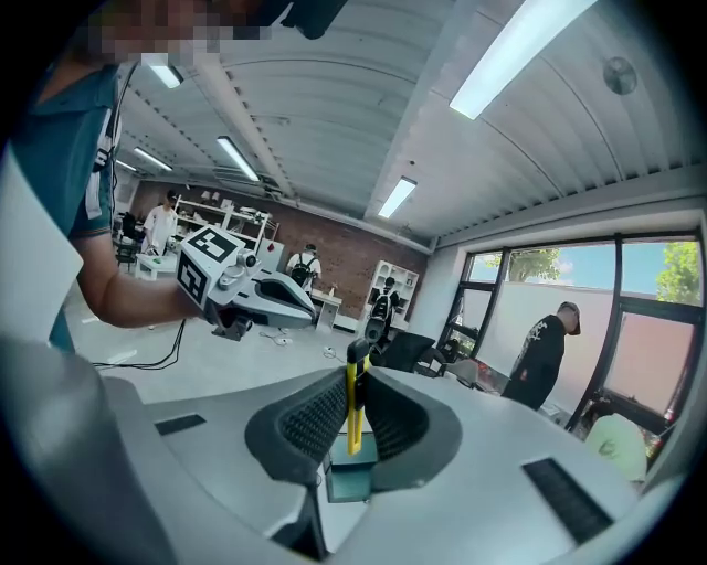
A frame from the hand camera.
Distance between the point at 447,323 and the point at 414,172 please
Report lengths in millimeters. 3215 mm.
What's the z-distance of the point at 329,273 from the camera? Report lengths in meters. 4.596 m.
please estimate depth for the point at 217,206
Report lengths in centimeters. 366.7 cm.
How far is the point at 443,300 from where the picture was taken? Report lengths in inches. 143.8 in.
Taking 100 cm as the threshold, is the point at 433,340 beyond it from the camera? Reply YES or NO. YES.
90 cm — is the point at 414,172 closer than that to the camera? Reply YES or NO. NO.
